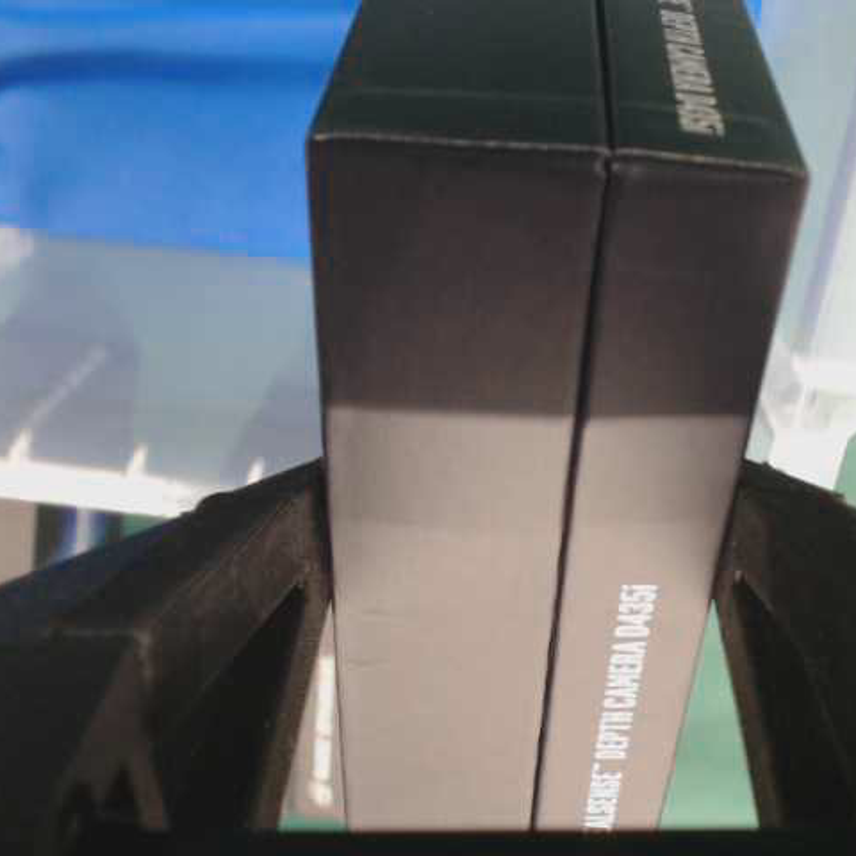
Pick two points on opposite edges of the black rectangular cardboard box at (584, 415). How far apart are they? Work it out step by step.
Actual span ≈ 4.7 cm
Endpoints: (325, 415), (749, 415)
Span in the image = 749 − 325 = 424 px
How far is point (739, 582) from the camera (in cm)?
13.5
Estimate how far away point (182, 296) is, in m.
0.37
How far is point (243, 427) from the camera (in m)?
0.31
